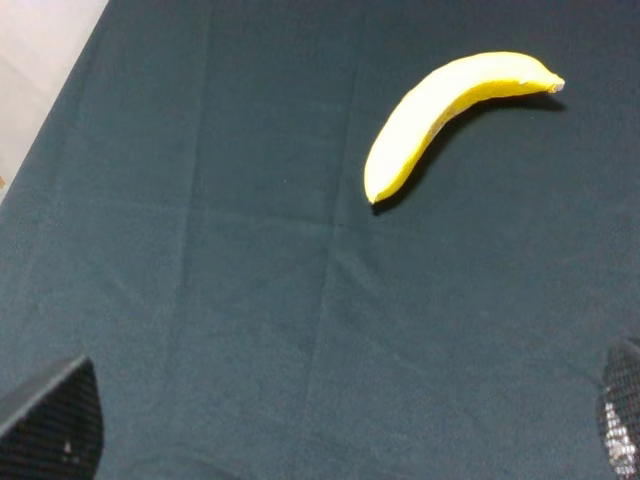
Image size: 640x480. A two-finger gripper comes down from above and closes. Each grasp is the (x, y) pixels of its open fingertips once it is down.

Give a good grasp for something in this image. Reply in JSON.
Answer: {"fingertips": [[394, 93], [456, 149]]}

